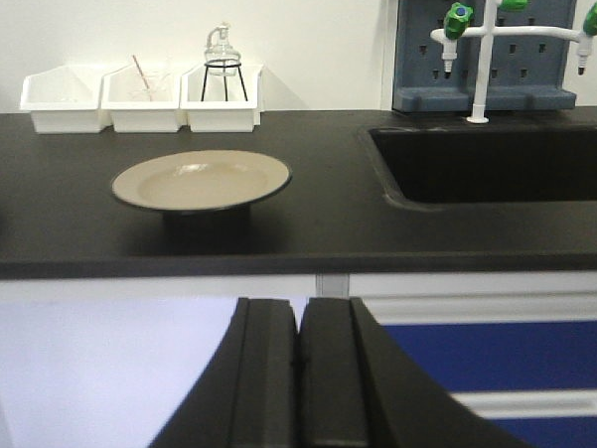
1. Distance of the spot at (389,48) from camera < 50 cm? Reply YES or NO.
NO.
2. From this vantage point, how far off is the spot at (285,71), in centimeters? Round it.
Around 118 cm.
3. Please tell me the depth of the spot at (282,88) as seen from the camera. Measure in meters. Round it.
Its depth is about 1.20 m.
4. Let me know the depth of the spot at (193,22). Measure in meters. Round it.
I'd estimate 1.14 m.
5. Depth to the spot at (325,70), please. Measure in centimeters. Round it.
It's roughly 118 cm from the lens.
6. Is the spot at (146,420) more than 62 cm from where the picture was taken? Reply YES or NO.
YES.
